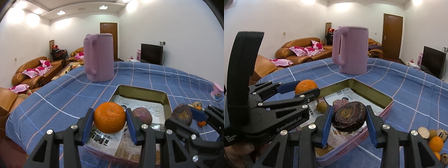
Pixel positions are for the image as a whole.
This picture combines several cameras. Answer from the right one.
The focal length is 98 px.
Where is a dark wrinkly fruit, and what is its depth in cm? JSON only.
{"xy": [349, 118], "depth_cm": 9.7}
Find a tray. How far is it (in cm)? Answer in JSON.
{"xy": [387, 100], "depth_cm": 22.1}
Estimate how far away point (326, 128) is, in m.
0.079
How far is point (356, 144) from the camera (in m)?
0.143
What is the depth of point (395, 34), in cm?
351.7
